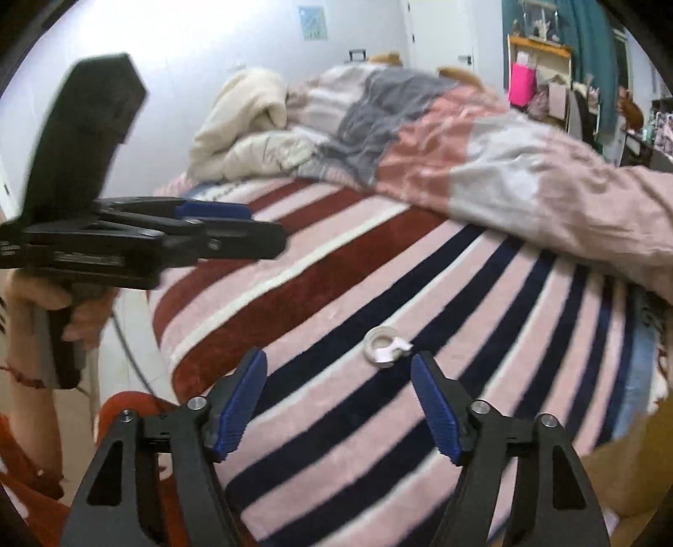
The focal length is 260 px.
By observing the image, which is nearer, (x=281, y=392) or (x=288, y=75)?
(x=281, y=392)

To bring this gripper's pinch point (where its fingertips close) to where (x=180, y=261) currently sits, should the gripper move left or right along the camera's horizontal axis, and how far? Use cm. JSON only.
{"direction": "left", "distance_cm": 6.7}

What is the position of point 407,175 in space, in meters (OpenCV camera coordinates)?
(0.137, -0.212, 0.447)

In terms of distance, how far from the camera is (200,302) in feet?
1.14

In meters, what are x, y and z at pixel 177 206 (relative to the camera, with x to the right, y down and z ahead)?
(-0.118, -0.060, 0.161)

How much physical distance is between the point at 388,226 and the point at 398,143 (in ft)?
0.61

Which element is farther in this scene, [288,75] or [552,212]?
[288,75]

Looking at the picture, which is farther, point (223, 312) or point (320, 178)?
point (320, 178)

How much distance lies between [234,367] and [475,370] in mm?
266

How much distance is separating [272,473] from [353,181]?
1.721 ft

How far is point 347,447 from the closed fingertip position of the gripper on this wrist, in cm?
13.4

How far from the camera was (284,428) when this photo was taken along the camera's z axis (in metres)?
0.22

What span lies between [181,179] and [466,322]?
987mm

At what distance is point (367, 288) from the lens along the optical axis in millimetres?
331

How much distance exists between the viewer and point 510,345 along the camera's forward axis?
24.6 cm

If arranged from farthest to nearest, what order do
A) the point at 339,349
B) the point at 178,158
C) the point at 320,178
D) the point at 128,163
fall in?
1. the point at 178,158
2. the point at 128,163
3. the point at 320,178
4. the point at 339,349

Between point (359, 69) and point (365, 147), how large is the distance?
289mm

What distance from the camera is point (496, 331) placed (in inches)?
10.29

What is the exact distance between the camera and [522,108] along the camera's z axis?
57.41 inches

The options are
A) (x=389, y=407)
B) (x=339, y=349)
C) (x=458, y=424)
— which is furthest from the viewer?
(x=339, y=349)

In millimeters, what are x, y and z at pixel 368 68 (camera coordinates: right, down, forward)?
(89, -586, 510)

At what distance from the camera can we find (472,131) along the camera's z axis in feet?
1.22

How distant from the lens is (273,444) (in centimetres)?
21.0

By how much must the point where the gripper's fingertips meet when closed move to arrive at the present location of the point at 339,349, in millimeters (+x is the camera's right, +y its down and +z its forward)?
(3, 31, 148)

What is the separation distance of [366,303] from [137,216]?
0.858 ft

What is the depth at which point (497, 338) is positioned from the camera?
0.839 feet

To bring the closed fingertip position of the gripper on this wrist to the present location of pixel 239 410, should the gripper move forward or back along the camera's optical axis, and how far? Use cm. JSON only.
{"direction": "back", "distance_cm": 4.9}
